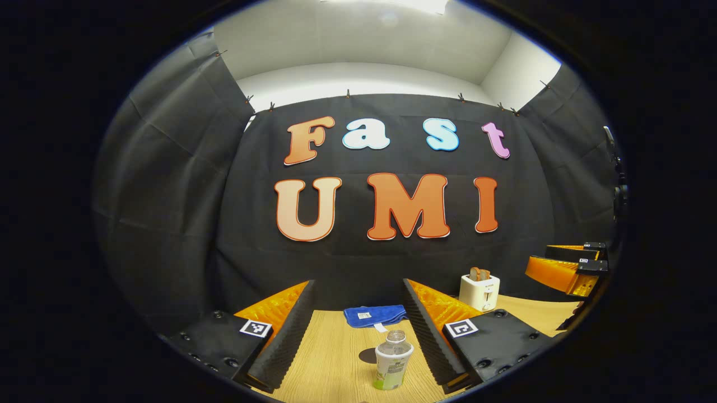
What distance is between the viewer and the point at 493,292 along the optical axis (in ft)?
1.337

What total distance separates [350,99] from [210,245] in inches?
43.18

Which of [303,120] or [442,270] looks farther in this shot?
[303,120]

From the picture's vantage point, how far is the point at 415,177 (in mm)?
674

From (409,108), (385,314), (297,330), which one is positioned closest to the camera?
(297,330)

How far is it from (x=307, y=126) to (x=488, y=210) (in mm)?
979

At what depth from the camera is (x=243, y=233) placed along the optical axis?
24.82 inches

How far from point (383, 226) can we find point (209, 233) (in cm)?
72.0

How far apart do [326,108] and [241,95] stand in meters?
0.637

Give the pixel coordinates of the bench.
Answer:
[336,364]

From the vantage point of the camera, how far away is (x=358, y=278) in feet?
2.011

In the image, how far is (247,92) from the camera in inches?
40.55

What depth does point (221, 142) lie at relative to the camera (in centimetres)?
66.0

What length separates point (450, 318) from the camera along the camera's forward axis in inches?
2.93

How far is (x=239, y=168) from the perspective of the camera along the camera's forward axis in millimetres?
729

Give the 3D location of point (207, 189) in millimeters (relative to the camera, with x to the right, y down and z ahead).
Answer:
(-654, -73, 574)

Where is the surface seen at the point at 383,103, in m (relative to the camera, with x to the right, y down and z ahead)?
(0.141, -0.620, 0.826)

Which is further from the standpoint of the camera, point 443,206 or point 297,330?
point 443,206
